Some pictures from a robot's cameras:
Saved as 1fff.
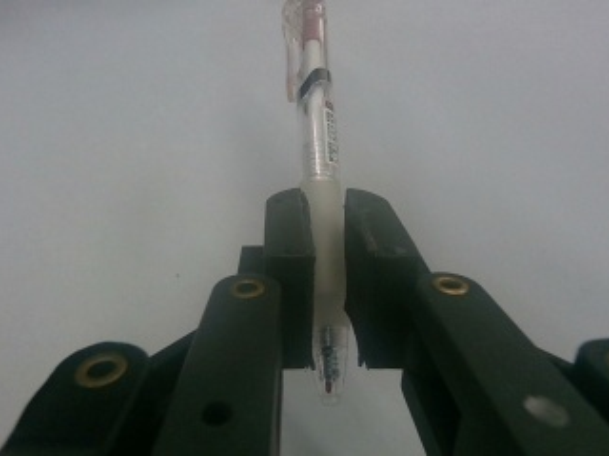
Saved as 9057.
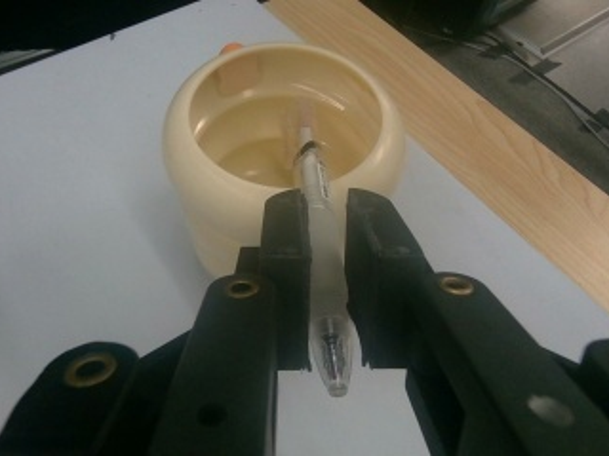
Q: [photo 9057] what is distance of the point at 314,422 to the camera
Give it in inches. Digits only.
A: 8
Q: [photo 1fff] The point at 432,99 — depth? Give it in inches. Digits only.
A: 8
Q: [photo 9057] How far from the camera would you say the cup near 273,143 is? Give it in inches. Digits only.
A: 9
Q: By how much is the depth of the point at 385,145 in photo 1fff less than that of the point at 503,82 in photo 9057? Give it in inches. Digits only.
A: 49
